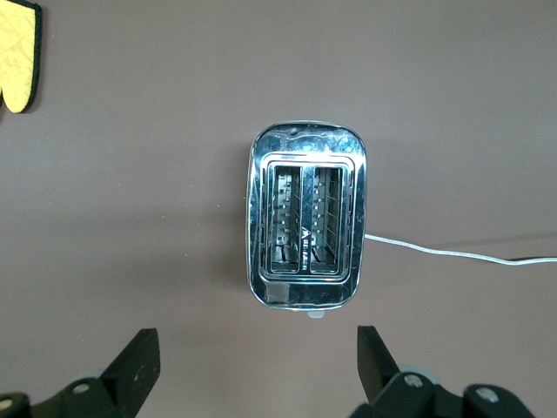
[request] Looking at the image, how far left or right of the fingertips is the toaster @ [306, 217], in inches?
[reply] right by 1.9 in
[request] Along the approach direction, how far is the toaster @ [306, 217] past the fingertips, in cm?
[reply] about 27.8 cm
